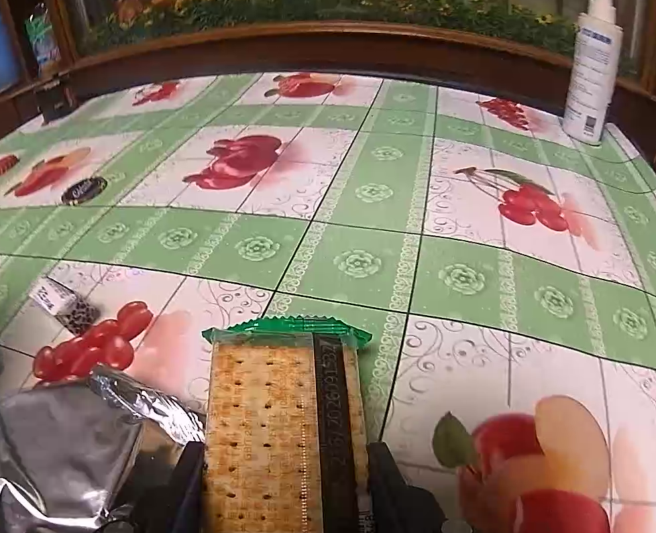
Which sits further from the lens, the cracker pack @ (283, 475) or the point at (388, 123)?
a: the point at (388, 123)
b: the cracker pack @ (283, 475)
a
Find how much deeper the point at (247, 340) is than the point at (235, 484) in this image.
a: 5.5 inches
b: 1.6 inches
c: 2.9 inches
b
Report the depth value at the point at (137, 274).
a: 7.9 inches
b: 4.0 inches
a
